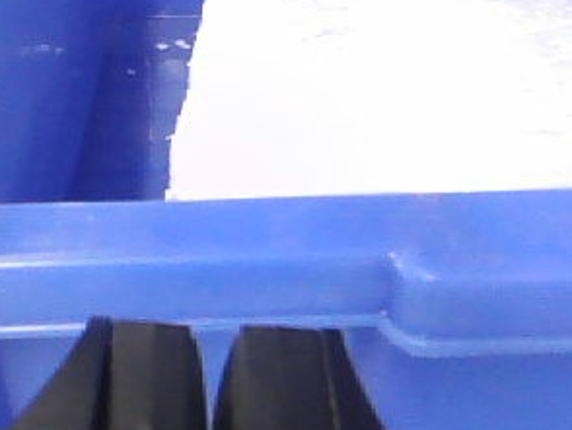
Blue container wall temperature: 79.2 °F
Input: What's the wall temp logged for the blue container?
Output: The blue container's wall temperature is logged as 79.2 °F.
Input: How far away does the white foam slab @ (481, 76) sit from the point where this was shot?
Output: 15.3 in
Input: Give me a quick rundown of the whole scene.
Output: Two dark gripper fingers poke in from the bottom, in front of the rim of a blue plastic container. Beyond the rim there's a bright, overexposed white area with a slightly ragged left edge. The left side of the container's interior is in darker blue shadow.
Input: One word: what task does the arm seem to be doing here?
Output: Picking
Input: Seen from the camera, which is farther off, the blue crate @ (267, 261) or point (26, 378)?
Output: Point (26, 378)
Input: Tell me the distance from the camera to point (14, 164).
Output: 12.8 in
Input: I need to know: is point (314, 310) over 7.4 in from the camera?
Output: No
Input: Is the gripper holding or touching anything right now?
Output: It doesn't look like it's holding anything, though contact with the surface behind the fingers can't be ruled out.
